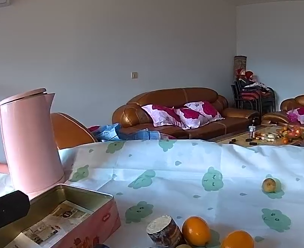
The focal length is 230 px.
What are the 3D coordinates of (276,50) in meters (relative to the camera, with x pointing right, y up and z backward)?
(2.296, 1.563, -3.894)

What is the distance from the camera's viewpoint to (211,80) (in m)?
4.154

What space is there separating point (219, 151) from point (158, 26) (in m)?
3.286

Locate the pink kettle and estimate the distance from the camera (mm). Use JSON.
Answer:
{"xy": [29, 143], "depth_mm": 457}

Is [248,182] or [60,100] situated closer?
[248,182]

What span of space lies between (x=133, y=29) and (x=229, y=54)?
2279 mm

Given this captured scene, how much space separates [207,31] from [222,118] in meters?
1.780

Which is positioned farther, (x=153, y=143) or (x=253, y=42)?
(x=253, y=42)

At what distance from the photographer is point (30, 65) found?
230.6 cm

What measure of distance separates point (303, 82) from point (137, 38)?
3002mm

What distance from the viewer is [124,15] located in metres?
2.987

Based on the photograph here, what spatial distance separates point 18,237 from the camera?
1.008ft

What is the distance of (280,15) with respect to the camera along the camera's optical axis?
373.2 cm

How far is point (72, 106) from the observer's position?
8.776 feet

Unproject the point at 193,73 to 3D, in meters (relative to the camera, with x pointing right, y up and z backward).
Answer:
(0.670, 0.866, -3.864)

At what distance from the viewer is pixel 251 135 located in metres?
1.909

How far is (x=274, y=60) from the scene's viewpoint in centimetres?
395.0

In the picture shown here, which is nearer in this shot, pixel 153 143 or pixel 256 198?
pixel 256 198
